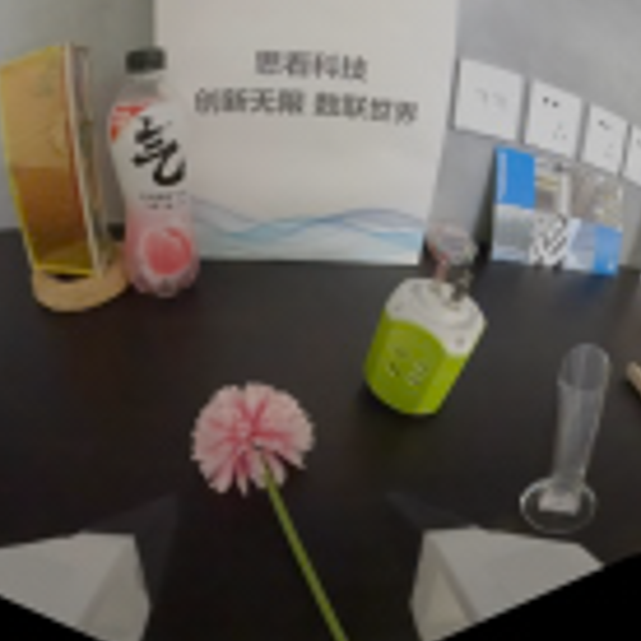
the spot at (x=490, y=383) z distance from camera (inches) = 11.2
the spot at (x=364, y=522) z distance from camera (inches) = 7.5
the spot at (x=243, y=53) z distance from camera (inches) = 10.6
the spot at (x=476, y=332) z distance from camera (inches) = 8.5
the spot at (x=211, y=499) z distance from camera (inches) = 7.5
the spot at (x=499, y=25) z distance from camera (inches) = 13.0
